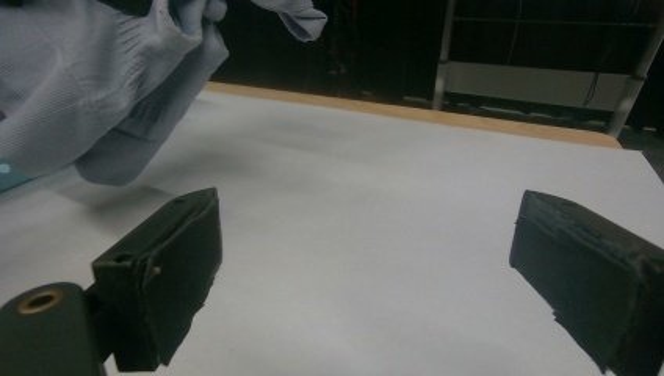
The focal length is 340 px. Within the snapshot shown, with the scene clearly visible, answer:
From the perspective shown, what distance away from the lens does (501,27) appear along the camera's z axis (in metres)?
1.556

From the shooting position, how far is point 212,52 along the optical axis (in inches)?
10.08

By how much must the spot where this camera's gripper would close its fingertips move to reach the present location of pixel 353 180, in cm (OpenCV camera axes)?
(1.3, -1.3, 22.6)

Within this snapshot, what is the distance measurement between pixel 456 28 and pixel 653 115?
110.2 centimetres

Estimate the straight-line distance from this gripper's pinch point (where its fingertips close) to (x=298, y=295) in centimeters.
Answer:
13.4

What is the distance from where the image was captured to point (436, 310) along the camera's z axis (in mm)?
211

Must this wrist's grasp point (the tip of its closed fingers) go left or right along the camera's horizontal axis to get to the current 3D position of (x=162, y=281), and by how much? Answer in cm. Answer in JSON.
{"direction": "left", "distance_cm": 4.1}

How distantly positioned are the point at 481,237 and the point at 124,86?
11.18 inches

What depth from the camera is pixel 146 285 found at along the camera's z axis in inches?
2.39

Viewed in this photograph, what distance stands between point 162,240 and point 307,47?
183.1 cm

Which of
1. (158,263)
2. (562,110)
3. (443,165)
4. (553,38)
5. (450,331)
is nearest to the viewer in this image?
(158,263)

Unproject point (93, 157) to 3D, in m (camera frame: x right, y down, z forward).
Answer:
(-0.191, -0.024, 0.271)

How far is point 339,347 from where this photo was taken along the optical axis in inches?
7.64

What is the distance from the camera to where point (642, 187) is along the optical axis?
314mm

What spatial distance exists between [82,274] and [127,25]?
0.181 meters

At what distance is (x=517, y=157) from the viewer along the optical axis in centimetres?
36.7

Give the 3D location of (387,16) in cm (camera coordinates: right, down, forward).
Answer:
(29.2, -89.2, 176.9)

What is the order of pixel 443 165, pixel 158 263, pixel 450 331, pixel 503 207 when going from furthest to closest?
pixel 443 165, pixel 503 207, pixel 450 331, pixel 158 263

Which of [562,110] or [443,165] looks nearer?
[443,165]

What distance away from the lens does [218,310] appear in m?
0.218

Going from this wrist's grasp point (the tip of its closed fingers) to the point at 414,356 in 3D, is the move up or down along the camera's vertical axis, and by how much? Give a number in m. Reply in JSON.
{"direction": "down", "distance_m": 0.087}

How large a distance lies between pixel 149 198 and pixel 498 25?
1725 millimetres

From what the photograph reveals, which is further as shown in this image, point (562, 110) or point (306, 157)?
point (562, 110)

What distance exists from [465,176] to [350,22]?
1.804 metres

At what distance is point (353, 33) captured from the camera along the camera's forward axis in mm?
1918

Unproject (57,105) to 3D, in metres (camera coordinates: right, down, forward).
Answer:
(-0.177, -0.053, 0.218)

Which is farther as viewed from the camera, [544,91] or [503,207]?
[544,91]
